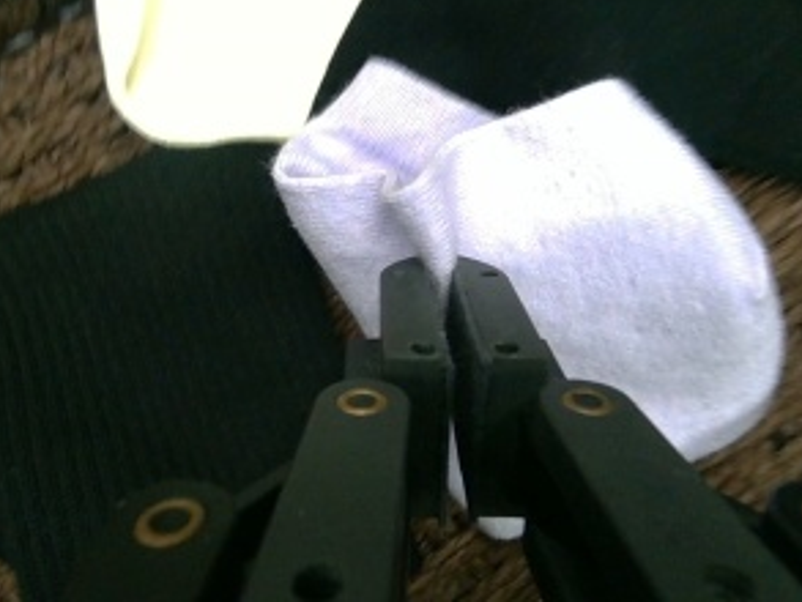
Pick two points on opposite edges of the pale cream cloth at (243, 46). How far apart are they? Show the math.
Physical span ≈ 5.0 cm
Opposite edges: (99, 46), (338, 46)
Span in the image = 338 - 99 = 239 px
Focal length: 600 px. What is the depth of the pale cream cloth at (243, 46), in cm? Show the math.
Distance = focal length * physical span / span in the image = 600 * 5.0 / 239 = 12.6 cm
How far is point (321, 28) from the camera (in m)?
0.129
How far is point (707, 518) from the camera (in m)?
0.052
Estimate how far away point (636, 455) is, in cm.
6.1
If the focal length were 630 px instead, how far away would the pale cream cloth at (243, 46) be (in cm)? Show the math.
Distance = focal length * physical span / span in the image = 630 * 5.0 / 239 = 13.2 cm
